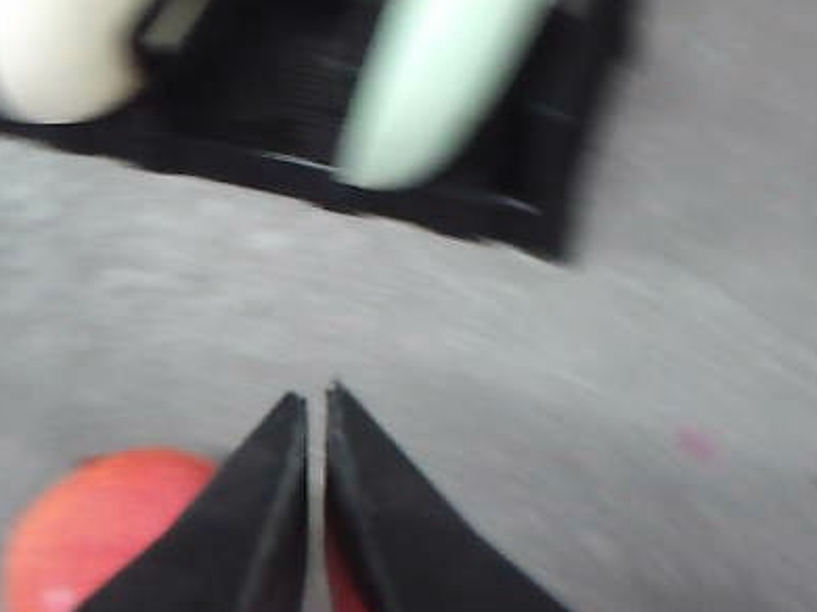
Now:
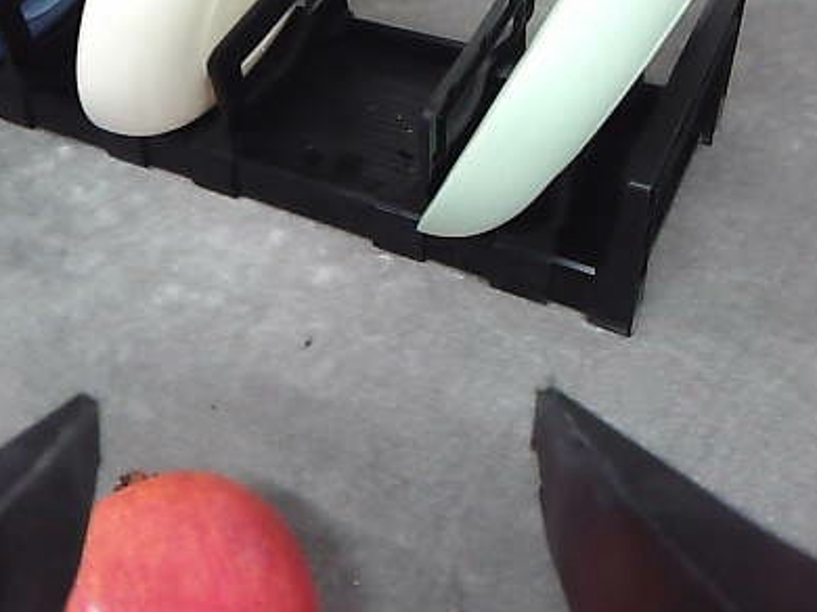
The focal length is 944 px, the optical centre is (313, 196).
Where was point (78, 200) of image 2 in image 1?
[15, 195]
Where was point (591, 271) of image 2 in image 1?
[524, 205]
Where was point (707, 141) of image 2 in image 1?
[624, 64]
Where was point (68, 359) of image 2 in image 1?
[22, 354]
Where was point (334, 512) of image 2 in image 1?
hidden
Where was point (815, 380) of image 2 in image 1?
[749, 285]
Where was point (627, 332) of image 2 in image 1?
[565, 262]
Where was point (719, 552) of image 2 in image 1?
on the gripper
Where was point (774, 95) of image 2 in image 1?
[690, 12]
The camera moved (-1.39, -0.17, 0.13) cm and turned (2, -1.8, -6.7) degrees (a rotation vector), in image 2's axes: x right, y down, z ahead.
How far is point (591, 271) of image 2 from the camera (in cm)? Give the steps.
Same point in image 1: (524, 205)
Lens distortion: small
Without the rotation = (524, 205) rotated by (-2, 1.8, 6.7) degrees = (551, 265)
Parallax in x = 551 - 591 = -40 px
Pixels from centre = 551 - 313 = 238 px
Depth = (focal length * move right - pixels from centre * move ahead) / parallax = (944 * (-1.39) - 238 * 0.13) / (-40) = (-1312.16 - 30.94) / (-40) = -1343.1 / (-40) = 33.6 cm
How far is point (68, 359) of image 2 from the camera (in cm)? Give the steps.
Same point in image 1: (22, 354)
Lens distortion: small
Without the rotation = (22, 354) rotated by (-2, 1.8, 6.7) degrees = (34, 353)
Parallax in x = 34 - 68 = -34 px
Pixels from centre = 34 - 313 = -279 px
Depth = (focal length * move right - pixels from centre * move ahead) / parallax = (944 * (-1.39) - (-279) * 0.13) / (-34) = (-1312.16 - (-36.27)) / (-34) = -1275.89 / (-34) = 37.5 cm
